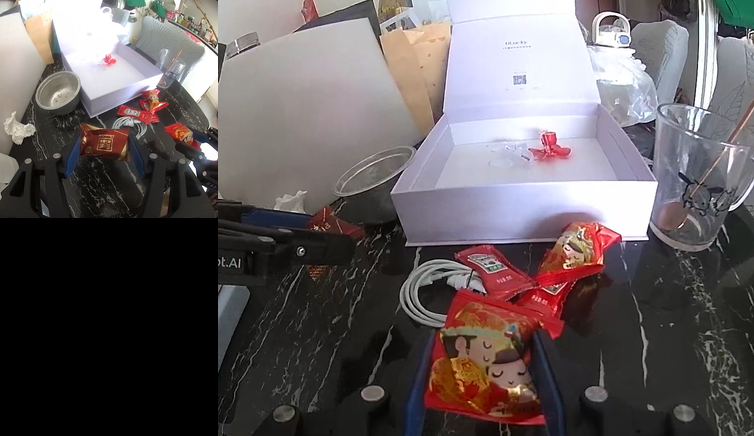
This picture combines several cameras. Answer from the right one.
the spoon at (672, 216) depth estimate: 219 millimeters
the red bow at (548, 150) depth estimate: 375 millimeters
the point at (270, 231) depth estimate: 115 millimeters
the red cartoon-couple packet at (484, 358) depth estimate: 102 millimeters
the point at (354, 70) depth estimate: 392 millimeters
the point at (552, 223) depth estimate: 252 millimeters
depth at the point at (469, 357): 104 millimeters
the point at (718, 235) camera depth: 239 millimeters
